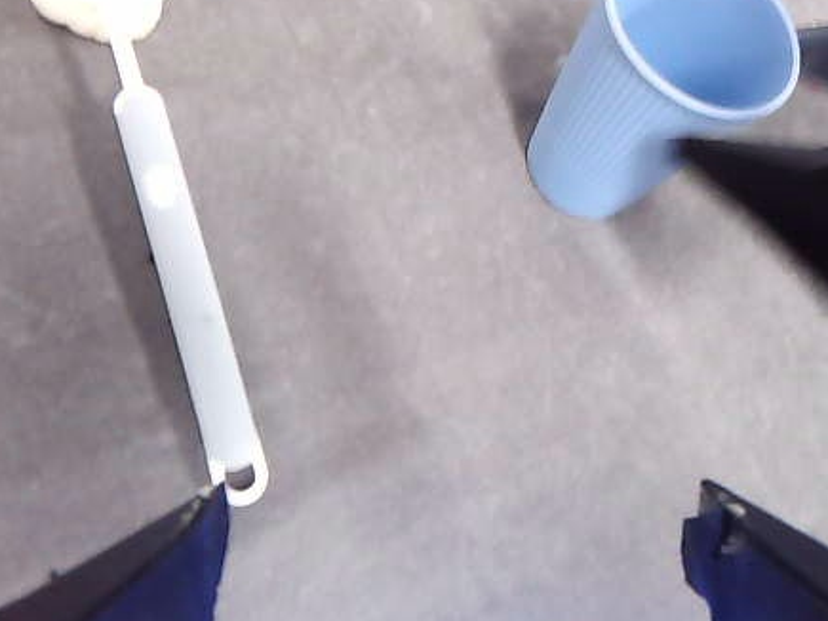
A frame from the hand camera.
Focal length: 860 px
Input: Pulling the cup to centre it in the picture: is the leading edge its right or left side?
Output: Left.
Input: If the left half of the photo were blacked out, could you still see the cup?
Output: Yes.
